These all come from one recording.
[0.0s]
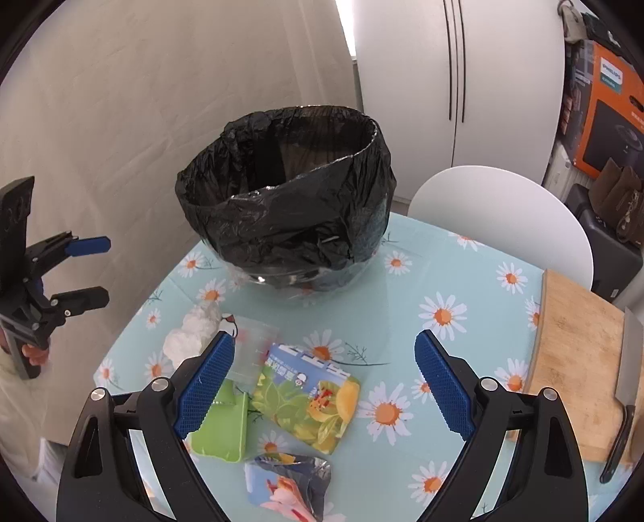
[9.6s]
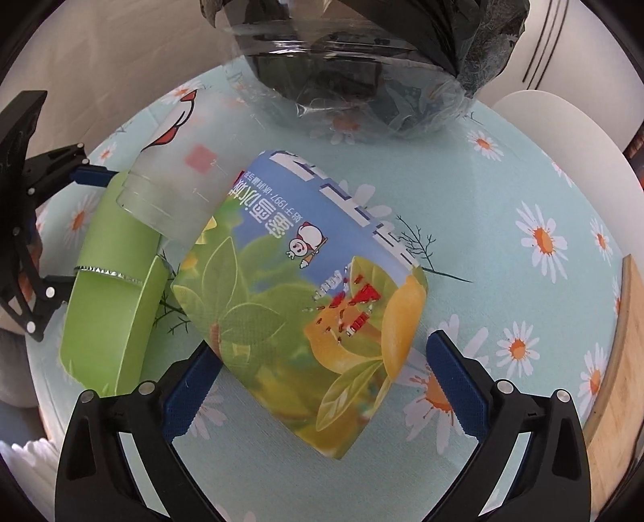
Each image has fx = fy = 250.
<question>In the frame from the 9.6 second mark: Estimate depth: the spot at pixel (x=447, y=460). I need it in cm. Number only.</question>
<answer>8.6</answer>
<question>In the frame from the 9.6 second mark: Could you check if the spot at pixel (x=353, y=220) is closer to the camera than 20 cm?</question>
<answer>Yes.</answer>
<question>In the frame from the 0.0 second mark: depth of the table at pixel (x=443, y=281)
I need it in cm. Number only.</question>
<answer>30.9</answer>
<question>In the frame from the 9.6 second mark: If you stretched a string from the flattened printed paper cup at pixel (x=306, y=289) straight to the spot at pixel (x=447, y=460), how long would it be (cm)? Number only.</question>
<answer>11.7</answer>
